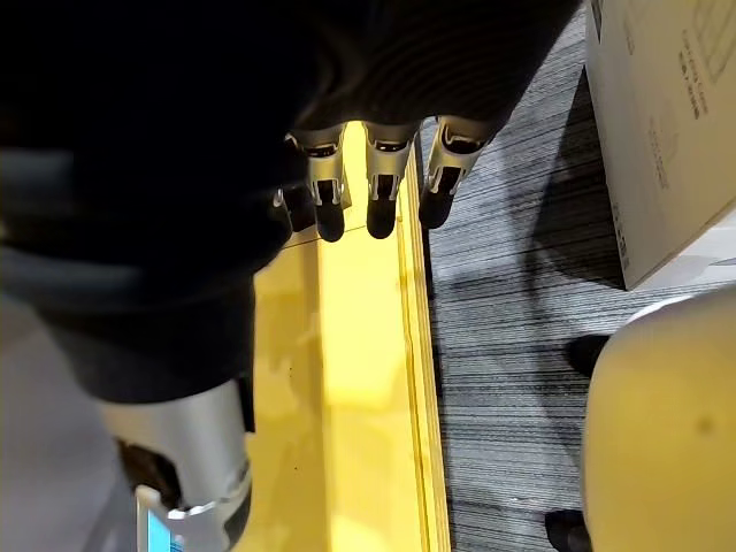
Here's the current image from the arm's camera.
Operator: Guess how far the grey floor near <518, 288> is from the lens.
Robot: It's about 53.7 centimeters away.
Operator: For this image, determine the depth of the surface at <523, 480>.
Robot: About 51.8 centimeters.
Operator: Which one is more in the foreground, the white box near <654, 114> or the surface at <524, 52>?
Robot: Looks like the surface at <524, 52>.
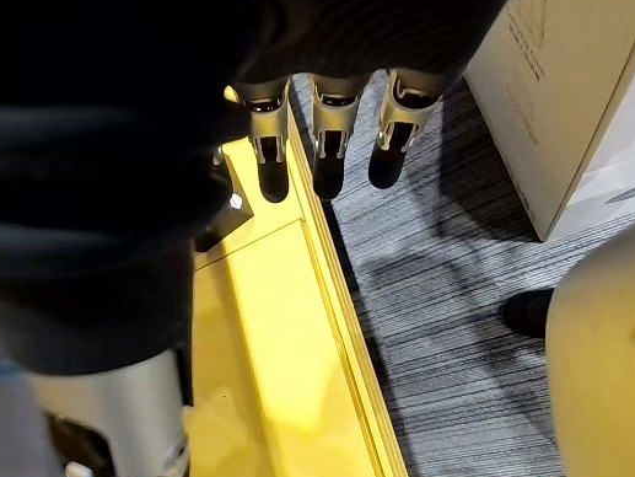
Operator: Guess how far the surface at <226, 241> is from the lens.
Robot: It's about 48.6 centimeters away.
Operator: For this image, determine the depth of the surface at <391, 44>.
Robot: About 7.1 centimeters.
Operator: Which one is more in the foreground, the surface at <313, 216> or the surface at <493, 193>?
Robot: Looks like the surface at <313, 216>.
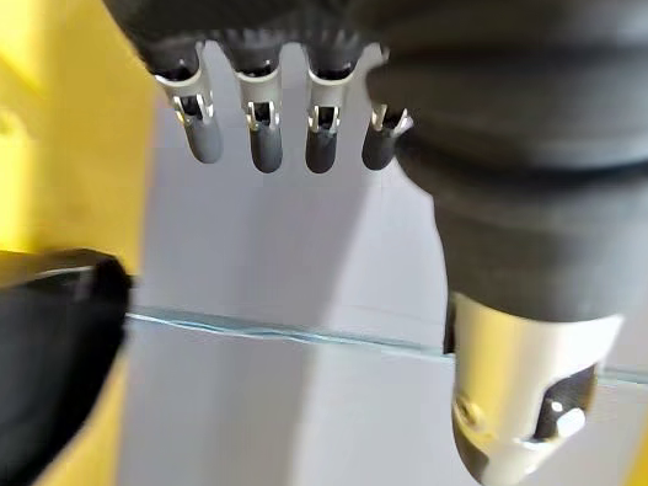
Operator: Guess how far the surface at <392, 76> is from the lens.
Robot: It's about 7.0 centimeters away.
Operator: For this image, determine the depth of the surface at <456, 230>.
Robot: About 8.3 centimeters.
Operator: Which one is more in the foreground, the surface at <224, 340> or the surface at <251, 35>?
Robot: Looks like the surface at <251, 35>.
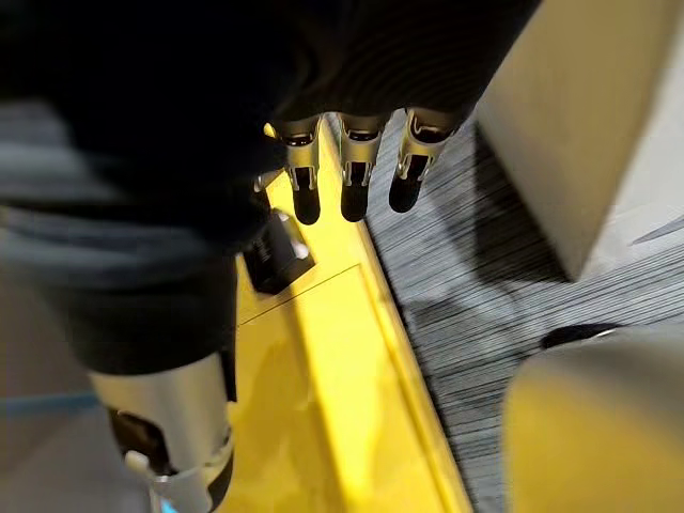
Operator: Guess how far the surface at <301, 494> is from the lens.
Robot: It's about 41.9 centimeters away.
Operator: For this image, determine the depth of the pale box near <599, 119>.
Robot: About 19.6 centimeters.
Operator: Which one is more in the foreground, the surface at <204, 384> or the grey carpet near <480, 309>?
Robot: Looks like the surface at <204, 384>.
